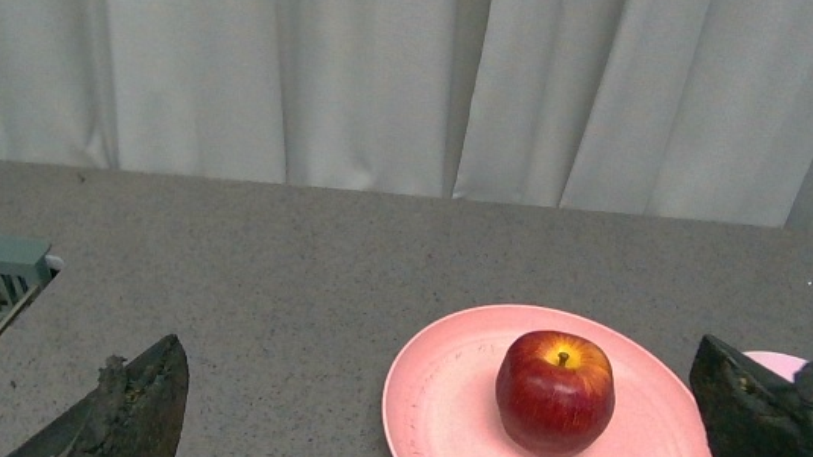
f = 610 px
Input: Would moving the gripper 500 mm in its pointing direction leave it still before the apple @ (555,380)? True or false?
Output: false
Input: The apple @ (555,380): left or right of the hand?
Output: right
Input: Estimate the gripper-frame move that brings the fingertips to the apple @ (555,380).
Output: right by 102 mm, down by 196 mm, forward by 207 mm
